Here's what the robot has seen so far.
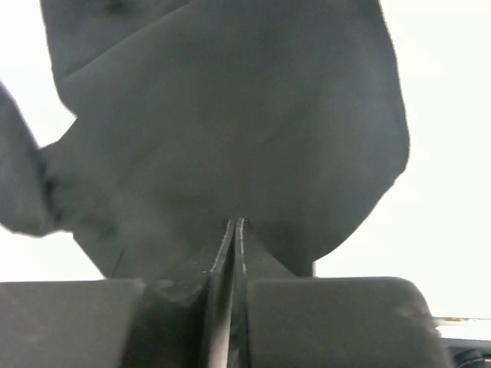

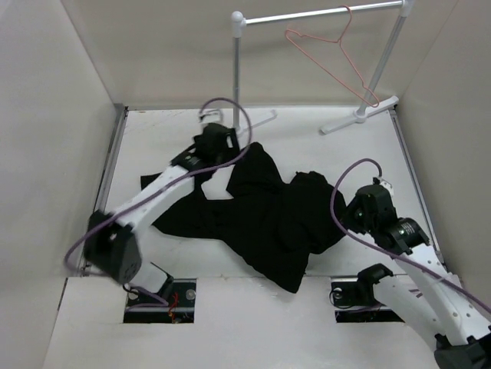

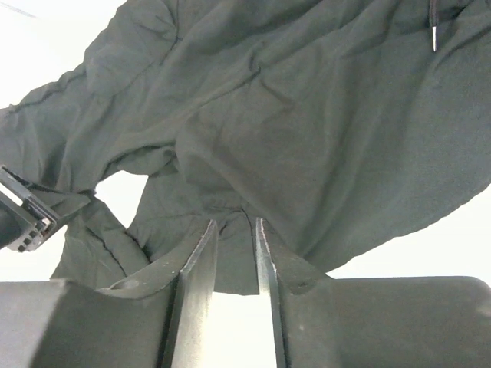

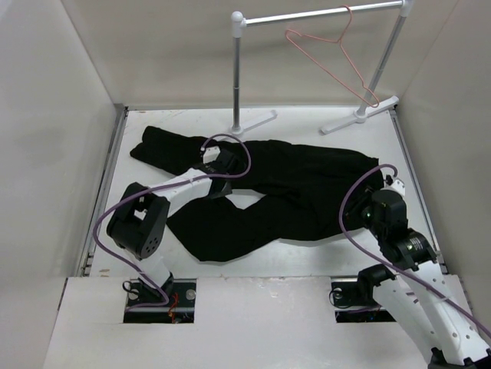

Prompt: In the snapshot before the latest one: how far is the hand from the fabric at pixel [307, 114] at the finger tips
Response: Roughly 174 millimeters.

